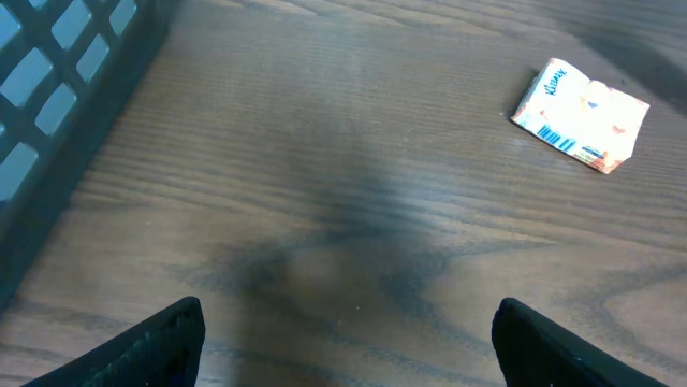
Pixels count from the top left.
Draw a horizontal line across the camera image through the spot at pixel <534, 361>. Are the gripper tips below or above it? In the camera image, the gripper tips are above the spot at pixel <534, 361>.
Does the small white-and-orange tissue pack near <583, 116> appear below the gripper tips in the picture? No.
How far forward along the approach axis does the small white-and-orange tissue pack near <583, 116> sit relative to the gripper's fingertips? It's 14.9cm.
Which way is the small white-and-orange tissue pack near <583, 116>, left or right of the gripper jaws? Should be right.
